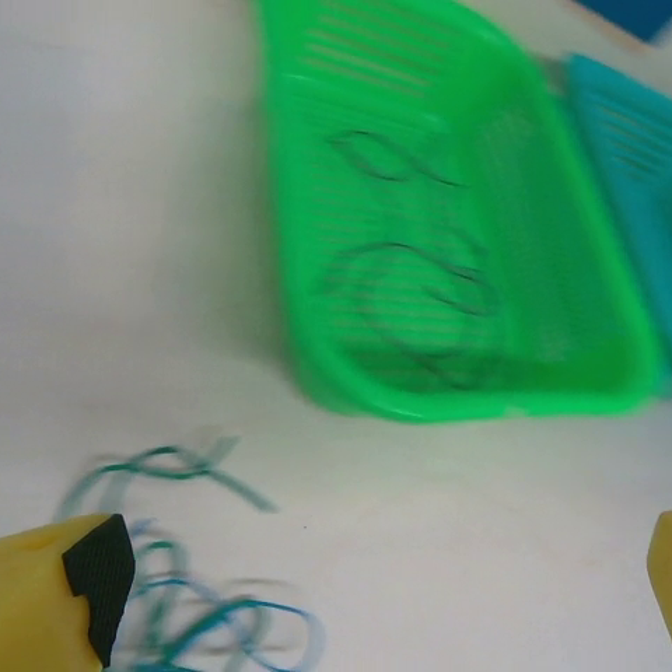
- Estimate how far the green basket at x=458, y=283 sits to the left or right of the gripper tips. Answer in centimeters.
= 5.9 to the right
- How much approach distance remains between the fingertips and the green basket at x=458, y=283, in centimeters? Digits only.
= 35.1
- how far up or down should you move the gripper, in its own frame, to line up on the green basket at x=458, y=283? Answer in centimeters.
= 8.3 down
